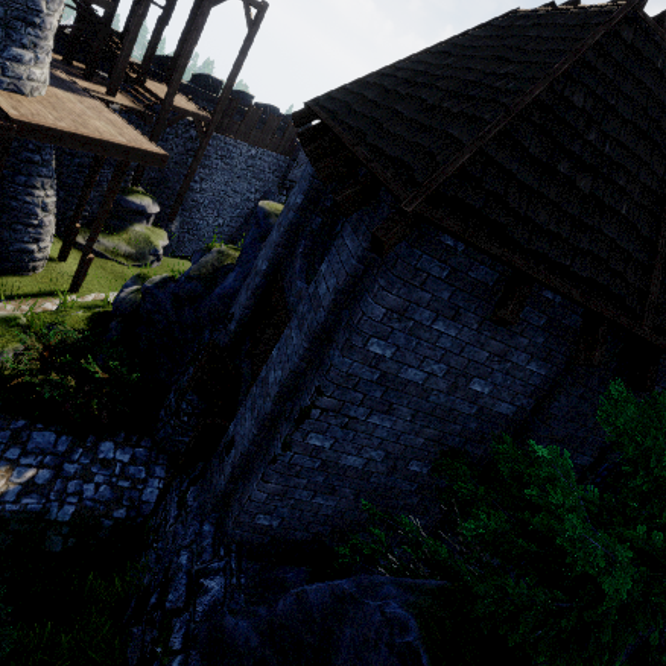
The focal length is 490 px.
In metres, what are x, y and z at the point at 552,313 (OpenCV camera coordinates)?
(2.74, -0.24, 5.80)

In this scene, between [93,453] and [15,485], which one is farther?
[93,453]

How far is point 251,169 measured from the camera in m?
31.1

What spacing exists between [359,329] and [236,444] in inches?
114

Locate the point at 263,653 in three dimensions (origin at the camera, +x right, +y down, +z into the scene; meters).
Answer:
(-0.66, 3.20, 5.16)

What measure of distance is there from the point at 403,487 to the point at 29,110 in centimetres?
1476

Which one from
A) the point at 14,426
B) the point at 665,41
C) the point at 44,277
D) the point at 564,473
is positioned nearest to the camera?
the point at 564,473

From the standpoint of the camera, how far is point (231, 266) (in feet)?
42.2

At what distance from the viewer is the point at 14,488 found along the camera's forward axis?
8.86m

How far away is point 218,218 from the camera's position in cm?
3182

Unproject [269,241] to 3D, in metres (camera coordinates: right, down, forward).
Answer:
(-1.25, -1.90, 10.00)

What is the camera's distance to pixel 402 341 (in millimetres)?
5632

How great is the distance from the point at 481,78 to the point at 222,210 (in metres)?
27.7

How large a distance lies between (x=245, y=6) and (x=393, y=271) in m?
22.4

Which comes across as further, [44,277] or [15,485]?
[44,277]

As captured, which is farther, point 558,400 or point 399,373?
point 558,400

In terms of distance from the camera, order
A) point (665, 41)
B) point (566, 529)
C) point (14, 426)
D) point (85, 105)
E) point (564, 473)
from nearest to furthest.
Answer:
point (566, 529)
point (564, 473)
point (665, 41)
point (14, 426)
point (85, 105)

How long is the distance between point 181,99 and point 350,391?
2416 centimetres

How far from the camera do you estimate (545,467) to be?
153 inches

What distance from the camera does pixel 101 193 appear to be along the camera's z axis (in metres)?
22.4

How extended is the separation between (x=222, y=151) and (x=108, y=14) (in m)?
9.09

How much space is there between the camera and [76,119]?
15.7 metres

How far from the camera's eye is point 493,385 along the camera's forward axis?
6259 mm
